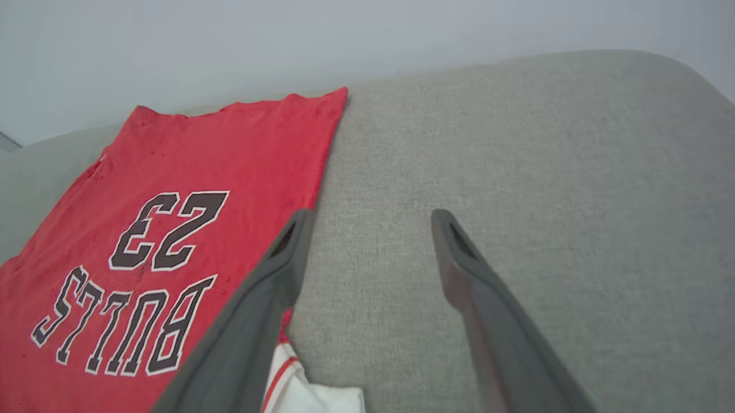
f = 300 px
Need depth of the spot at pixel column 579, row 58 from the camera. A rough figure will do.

324 mm

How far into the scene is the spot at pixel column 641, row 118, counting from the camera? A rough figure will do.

250 mm

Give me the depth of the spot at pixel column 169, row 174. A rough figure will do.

319 mm

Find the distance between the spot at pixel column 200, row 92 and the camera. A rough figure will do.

582 mm

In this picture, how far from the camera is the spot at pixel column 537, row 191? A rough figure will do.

223 mm

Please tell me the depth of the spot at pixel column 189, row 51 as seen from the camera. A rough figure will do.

513 mm

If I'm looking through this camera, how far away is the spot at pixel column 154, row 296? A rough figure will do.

233 mm

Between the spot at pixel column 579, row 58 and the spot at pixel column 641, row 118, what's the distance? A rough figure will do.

117 mm

